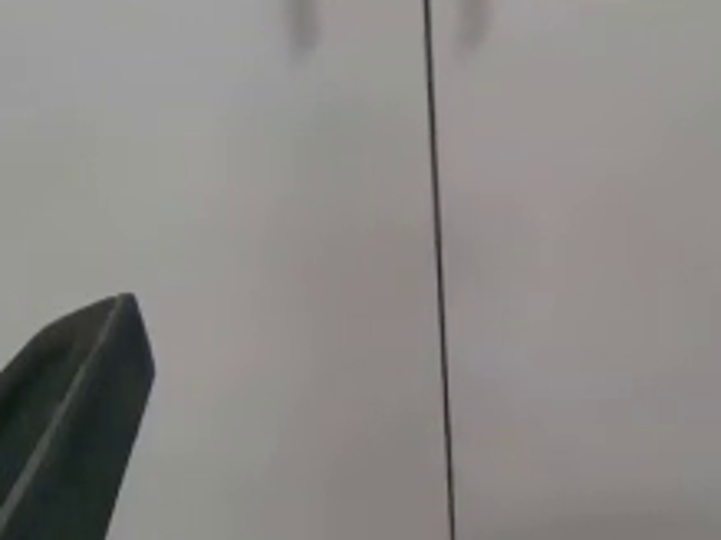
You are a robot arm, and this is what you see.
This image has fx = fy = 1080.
Query: Give me the depth of the surface at (222, 393).
Result: Around 0.683 m.
Query: What distance is the surface at (712, 357) from the camera at?
Result: 0.661 m.
Query: I'd like the distance from the camera to the surface at (380, 54).
Result: Approximately 0.542 m.
Query: Is the surface at (311, 60) farther from the camera than the surface at (669, 512), or is it the other way around?
Result: The farther one is the surface at (669, 512).
Query: Straight-line distance, the surface at (528, 113) to the surface at (590, 396)?
Result: Roughly 0.217 m in a straight line.
Query: Looking at this photo, what's the depth of the surface at (590, 396)?
Result: It's 0.685 m away.
Query: The surface at (528, 113) — depth?
Result: Close to 0.559 m.
